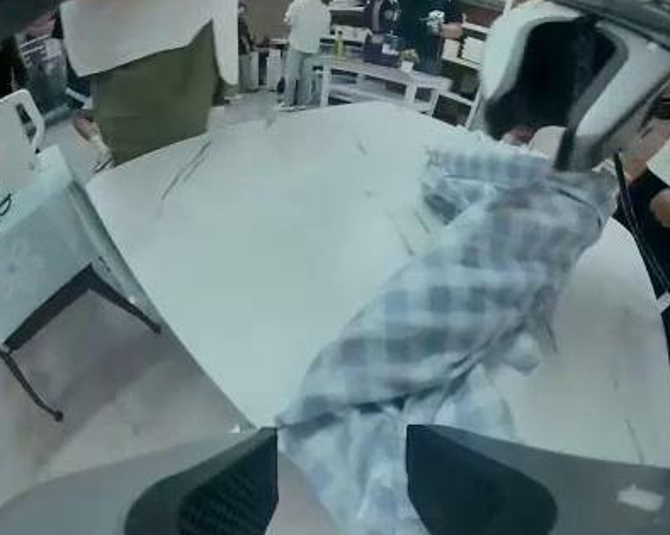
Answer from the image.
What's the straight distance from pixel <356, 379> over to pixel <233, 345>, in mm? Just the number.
71
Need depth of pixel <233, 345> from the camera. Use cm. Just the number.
13.4
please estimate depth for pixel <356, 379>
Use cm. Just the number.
11.7
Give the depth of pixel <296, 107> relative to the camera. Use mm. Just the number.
3356
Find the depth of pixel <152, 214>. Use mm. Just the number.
213
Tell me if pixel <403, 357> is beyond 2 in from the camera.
yes
